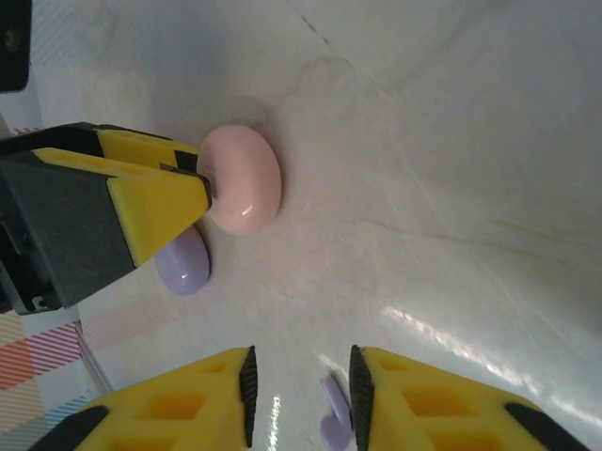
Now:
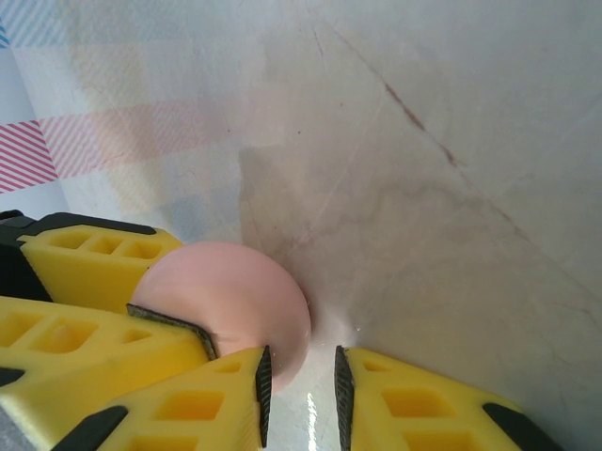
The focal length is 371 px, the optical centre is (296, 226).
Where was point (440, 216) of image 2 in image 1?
[324, 71]
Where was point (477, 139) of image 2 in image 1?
[334, 29]
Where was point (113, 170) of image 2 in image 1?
hidden
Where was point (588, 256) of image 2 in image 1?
[371, 65]
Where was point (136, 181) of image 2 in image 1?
hidden
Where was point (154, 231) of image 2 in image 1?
[170, 139]
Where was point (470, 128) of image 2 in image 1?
[331, 25]
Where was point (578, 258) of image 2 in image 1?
[368, 67]
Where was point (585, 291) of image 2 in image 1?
[372, 81]
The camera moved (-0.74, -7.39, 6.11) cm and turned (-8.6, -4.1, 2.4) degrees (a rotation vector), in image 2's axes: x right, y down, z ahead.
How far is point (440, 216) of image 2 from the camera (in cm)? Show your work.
Same point in image 1: (324, 71)
Lens distortion: small
With the camera's turn undone = (324, 71) rotated by (8.6, 4.1, -2.4) degrees = (346, -3)
Shift in y = -3 - 216 = -219 px
Pixels from centre = -3 - 226 = -229 px
Depth = (focal length · move down - pixels from centre · move ahead) / shift = (371 · (-7.39) - (-229) · 6.11) / (-219) = (-2741.69 - (-1399.19)) / (-219) = -1342.5 / (-219) = 6.1 cm
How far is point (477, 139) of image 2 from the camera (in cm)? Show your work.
Same point in image 1: (334, 29)
Lens distortion: small
With the camera's turn undone = (334, 29) rotated by (8.6, 4.1, -2.4) degrees = (356, -54)
Shift in y = -54 - 139 = -193 px
Pixels from centre = -54 - 226 = -280 px
Depth = (focal length · move down - pixels from centre · move ahead) / shift = (371 · (-7.39) - (-280) · 6.11) / (-193) = (-2741.69 - (-1710.8)) / (-193) = -1030.89 / (-193) = 5.3 cm
